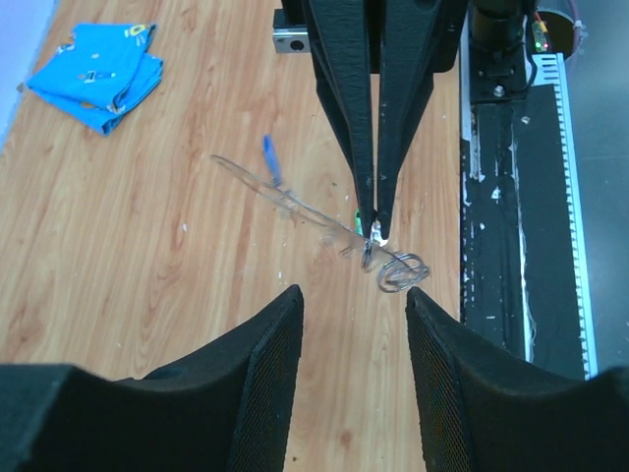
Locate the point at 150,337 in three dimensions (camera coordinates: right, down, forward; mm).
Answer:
(-199, 125, 536)

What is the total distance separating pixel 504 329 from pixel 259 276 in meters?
0.29

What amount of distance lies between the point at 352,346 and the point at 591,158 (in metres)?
0.35

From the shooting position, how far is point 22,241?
641 millimetres

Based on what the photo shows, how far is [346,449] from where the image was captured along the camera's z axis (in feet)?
1.42

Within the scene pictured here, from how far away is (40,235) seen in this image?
0.64m

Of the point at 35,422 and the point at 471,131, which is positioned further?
the point at 471,131

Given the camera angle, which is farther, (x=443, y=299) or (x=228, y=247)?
(x=228, y=247)

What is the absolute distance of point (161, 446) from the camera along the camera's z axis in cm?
5.1

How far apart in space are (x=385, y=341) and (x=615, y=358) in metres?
0.23

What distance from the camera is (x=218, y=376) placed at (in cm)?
7.6

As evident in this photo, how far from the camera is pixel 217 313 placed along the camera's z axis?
524 millimetres

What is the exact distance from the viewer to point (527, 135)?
0.50 metres

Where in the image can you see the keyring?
(316, 217)

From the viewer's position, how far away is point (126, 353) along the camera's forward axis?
53.7cm

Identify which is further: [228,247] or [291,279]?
[228,247]

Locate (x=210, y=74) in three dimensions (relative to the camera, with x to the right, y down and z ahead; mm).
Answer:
(-156, -246, 662)

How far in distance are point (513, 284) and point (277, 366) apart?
41.2 cm
